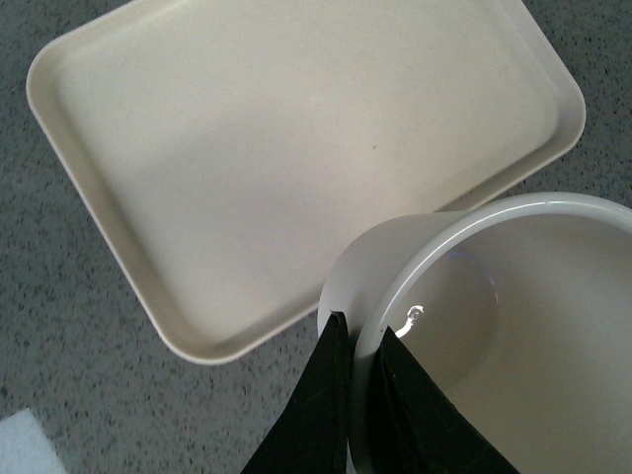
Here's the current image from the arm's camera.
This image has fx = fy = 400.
The camera is separated from the point at <332, 209> by twenty-four centimetres.
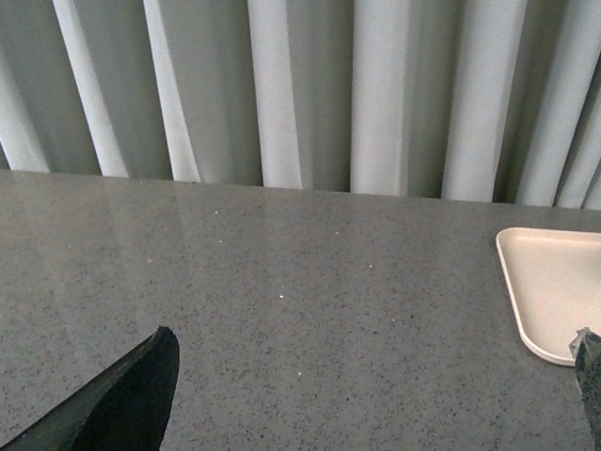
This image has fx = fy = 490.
The camera is separated from the point at <235, 198> by seventy centimetres.
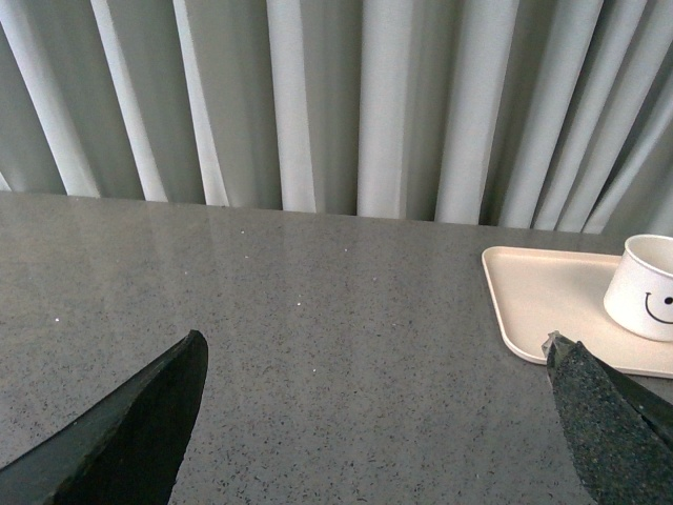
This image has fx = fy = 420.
The camera is separated from the point at <322, 86> by sixty centimetres.
